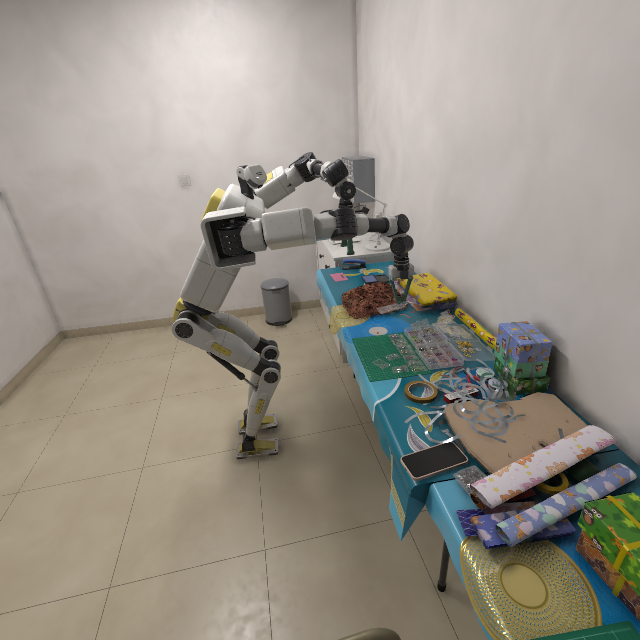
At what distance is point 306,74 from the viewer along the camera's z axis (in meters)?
2.806

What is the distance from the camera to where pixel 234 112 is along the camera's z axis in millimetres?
2844

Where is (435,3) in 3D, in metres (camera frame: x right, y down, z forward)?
(0.484, -1.325, 1.578)

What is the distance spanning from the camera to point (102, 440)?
2188mm

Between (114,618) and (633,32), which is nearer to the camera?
(633,32)

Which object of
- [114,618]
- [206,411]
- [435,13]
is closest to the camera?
[114,618]

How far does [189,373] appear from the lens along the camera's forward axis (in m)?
2.757

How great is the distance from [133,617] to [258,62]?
325.1cm

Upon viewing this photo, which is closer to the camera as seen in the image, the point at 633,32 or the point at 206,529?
the point at 633,32

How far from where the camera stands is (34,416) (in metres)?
2.431

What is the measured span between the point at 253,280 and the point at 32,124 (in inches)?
76.02

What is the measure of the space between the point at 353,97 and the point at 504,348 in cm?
253.0

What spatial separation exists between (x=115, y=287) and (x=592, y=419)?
11.251ft

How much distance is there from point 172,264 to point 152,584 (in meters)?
2.439

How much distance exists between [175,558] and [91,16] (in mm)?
3258

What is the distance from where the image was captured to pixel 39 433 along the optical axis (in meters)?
2.281

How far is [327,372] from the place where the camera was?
2.648m

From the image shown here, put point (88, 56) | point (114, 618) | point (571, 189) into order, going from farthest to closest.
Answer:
point (88, 56), point (114, 618), point (571, 189)

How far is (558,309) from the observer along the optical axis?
1.104 metres

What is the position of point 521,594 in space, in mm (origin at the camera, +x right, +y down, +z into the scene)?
(361, 492, 675)

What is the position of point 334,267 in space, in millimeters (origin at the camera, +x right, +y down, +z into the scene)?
(94, -341, 2448)

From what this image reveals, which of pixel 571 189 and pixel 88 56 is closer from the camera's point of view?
pixel 571 189

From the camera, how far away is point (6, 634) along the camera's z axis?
52.59 inches
